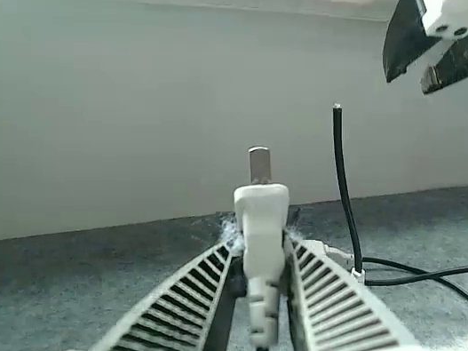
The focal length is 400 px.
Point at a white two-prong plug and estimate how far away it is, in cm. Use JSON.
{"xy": [261, 223], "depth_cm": 12.1}
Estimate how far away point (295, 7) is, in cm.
41.1
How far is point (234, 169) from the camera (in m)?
0.479
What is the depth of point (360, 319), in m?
0.089
